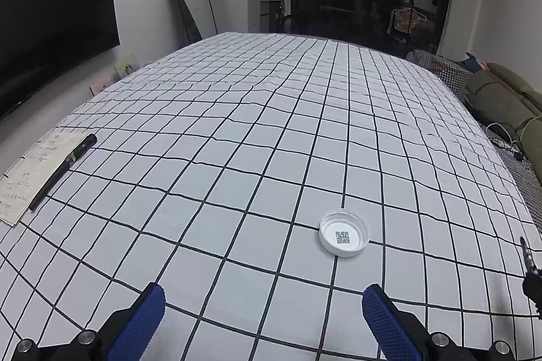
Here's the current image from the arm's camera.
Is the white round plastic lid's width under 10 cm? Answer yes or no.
yes
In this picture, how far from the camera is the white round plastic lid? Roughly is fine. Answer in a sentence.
From the lens, the white round plastic lid is about 20 cm away.
